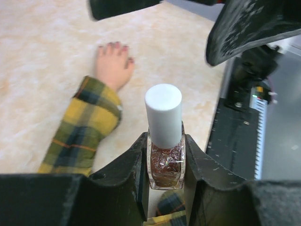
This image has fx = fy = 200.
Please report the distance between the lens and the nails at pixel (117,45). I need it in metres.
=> The camera is 0.528 metres from the nails at pixel (117,45).
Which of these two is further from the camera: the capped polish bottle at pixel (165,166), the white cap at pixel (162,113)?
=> The farther one is the capped polish bottle.
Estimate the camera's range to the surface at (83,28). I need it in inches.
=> The depth is 22.7 inches.
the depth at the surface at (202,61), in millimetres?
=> Around 588 millimetres.
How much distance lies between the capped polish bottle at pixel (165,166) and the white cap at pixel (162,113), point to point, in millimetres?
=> Around 37 millimetres, point to point.
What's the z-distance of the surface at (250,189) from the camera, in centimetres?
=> Depth: 3.1 centimetres.
